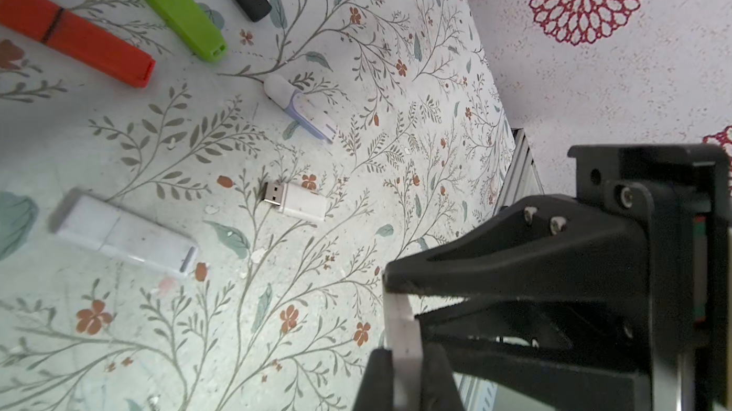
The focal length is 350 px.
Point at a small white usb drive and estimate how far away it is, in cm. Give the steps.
Location: (299, 202)
Edge pixels: (264, 191), (326, 209)
Apparent size = √((326 − 264)² + (209 − 191)²) = 65 px
Physical size ≈ 4.5 cm
Distance = focal length × physical size ÷ apparent size = 350 × 4.5 ÷ 65 = 24.2 cm
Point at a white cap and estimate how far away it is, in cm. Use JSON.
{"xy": [278, 87], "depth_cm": 23.9}
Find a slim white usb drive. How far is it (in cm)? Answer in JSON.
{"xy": [99, 226], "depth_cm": 15.6}
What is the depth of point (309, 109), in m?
0.26
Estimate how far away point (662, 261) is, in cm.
10.1
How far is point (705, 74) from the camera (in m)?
0.57
